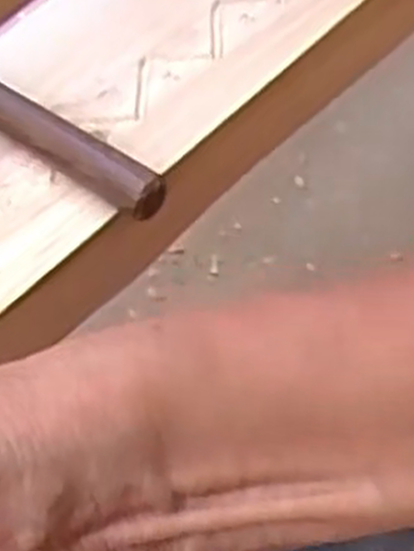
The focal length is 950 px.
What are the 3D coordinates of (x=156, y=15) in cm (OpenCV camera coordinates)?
(-2.2, -11.1, 41.4)

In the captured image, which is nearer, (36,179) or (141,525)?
(141,525)

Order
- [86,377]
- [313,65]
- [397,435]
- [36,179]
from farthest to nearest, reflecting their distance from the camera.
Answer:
[313,65]
[36,179]
[397,435]
[86,377]

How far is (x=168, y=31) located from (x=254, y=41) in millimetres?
36

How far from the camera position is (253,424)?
0.657 ft

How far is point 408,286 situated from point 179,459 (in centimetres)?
7.0

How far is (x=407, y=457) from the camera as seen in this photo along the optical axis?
0.21 metres

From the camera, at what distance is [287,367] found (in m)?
0.20

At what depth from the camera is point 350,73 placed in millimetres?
450

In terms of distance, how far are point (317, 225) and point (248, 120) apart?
2.515 ft

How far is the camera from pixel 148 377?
190 millimetres

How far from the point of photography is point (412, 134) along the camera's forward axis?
123.9cm

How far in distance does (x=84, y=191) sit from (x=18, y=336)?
6.0 centimetres

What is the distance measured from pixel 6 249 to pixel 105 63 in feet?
0.33

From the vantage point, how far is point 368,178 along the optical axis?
4.014 feet

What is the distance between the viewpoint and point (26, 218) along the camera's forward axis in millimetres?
346

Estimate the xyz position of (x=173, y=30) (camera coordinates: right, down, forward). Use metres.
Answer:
(-0.015, -0.103, 0.408)

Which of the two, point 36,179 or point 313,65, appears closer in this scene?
point 36,179

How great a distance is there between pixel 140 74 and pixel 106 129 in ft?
0.10

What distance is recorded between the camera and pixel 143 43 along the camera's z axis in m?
0.40

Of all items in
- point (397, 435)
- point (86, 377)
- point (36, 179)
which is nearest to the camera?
point (86, 377)

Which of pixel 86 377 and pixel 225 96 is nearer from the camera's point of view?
pixel 86 377

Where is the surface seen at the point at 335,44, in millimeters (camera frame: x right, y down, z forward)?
(54, -98, 421)
